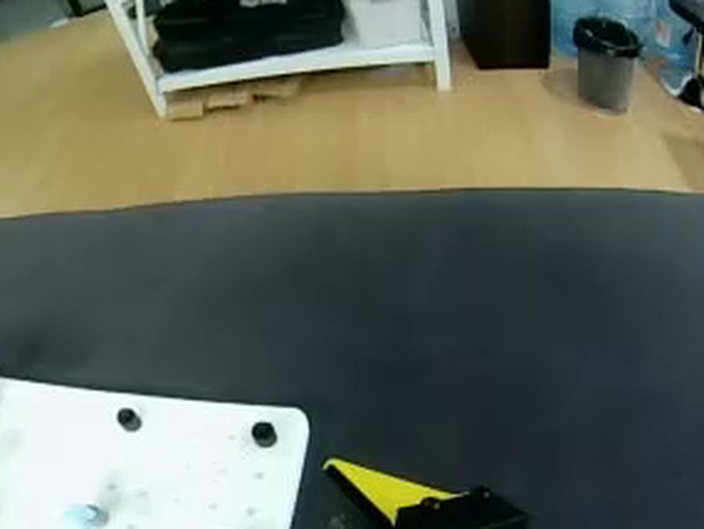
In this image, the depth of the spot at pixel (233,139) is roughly 1.8 meters.
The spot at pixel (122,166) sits 1.8 meters from the camera.
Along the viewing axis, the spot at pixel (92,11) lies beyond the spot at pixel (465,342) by 3.0 meters.
